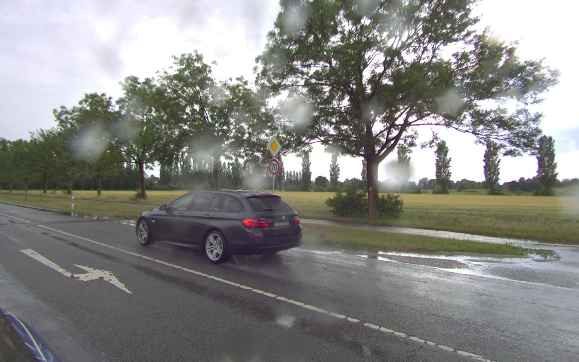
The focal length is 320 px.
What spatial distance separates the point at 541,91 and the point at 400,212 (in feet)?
24.5

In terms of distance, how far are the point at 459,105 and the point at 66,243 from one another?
13516 mm

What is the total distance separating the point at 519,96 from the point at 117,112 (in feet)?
113

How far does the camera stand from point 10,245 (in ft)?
25.7

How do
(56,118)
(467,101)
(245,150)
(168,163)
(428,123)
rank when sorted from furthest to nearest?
(56,118), (168,163), (245,150), (428,123), (467,101)

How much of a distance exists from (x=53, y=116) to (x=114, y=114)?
525cm

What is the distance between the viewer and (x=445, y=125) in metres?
16.5

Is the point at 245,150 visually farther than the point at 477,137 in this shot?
Yes

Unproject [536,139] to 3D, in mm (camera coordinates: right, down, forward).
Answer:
(10778, -1745, 14043)

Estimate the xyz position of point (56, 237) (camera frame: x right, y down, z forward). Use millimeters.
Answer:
(-6931, 1642, 9290)

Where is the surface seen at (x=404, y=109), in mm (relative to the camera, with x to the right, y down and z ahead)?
(5494, -3337, 15242)

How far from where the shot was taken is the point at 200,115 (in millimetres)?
25906

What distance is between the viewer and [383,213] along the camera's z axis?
659 inches

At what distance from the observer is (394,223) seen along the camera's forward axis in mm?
14978

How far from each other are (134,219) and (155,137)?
12.4 m

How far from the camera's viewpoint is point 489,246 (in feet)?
29.4

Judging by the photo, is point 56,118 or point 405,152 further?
point 56,118

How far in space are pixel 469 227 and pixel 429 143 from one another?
26.4ft

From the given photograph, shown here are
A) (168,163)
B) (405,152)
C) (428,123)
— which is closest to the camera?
(428,123)

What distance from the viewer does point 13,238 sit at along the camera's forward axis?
29.5 ft

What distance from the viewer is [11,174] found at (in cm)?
6604

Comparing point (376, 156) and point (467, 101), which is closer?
point (467, 101)

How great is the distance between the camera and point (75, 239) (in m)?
9.00
